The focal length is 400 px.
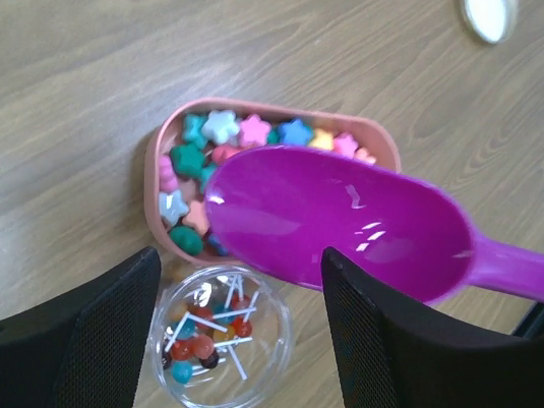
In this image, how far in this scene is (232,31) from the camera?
0.294 metres

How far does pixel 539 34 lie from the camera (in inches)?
19.46

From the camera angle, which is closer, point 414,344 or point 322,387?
point 414,344

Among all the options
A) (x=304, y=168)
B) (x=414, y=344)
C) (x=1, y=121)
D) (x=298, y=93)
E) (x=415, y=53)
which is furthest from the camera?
(x=415, y=53)

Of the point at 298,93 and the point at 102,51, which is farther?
the point at 298,93

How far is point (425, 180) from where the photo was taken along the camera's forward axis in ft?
1.282

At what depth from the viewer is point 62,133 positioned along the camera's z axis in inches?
9.33

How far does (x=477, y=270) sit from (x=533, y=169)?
378 millimetres

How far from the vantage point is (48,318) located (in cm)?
8.0

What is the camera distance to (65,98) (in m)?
0.238

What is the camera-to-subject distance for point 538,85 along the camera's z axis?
490 millimetres

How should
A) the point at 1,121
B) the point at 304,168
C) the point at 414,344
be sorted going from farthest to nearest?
1. the point at 1,121
2. the point at 304,168
3. the point at 414,344

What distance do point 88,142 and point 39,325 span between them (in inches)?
7.57

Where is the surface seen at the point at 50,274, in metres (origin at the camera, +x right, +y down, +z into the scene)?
(-0.133, 0.042, 0.232)

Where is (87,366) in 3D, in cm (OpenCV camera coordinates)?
(-4.1, 3.6, 8.5)

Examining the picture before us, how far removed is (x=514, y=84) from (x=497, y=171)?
4.20 inches

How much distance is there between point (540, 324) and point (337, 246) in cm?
41.7

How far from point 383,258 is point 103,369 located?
0.443 ft

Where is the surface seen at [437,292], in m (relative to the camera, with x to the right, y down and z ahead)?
(0.073, 0.039, 0.177)

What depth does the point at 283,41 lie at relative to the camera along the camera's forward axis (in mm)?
316

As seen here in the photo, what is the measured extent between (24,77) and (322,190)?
0.188 m

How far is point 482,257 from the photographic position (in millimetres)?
181

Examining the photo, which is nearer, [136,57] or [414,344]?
[414,344]
